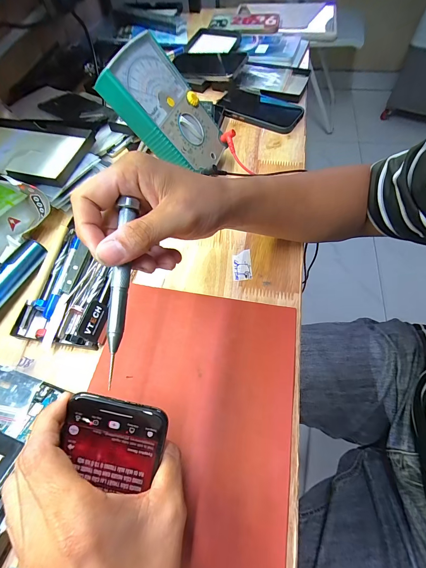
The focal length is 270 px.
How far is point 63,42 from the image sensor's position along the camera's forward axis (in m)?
0.686

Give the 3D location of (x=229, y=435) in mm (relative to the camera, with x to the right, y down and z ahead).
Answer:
(14, 133, 235)

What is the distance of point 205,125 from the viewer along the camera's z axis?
37.9cm

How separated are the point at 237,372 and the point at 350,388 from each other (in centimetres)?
21.7

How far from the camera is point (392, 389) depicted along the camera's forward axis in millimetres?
374

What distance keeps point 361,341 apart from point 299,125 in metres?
0.370

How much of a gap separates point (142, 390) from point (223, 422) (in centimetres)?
8.1

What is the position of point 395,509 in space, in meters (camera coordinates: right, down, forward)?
(0.237, 0.292, 0.346)

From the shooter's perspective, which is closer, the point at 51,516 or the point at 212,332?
the point at 51,516

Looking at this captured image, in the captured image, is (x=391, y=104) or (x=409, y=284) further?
(x=391, y=104)

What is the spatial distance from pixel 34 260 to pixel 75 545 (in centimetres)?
30.7

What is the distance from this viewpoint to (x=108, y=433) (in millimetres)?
178

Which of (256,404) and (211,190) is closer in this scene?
(211,190)

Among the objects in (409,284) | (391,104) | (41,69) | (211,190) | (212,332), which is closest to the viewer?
(211,190)

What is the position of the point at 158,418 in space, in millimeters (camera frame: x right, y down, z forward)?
(-36, 89, 178)

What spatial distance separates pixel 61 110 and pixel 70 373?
0.445 metres

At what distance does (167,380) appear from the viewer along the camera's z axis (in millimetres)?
260

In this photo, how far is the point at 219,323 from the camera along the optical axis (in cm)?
28.5

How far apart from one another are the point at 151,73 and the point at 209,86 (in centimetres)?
25.0

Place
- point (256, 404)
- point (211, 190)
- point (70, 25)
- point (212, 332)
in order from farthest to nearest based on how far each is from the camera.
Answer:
point (70, 25) > point (212, 332) > point (256, 404) > point (211, 190)

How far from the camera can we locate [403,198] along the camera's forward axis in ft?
0.900

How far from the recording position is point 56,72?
1.911 ft

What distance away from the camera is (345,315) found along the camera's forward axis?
1.210 metres
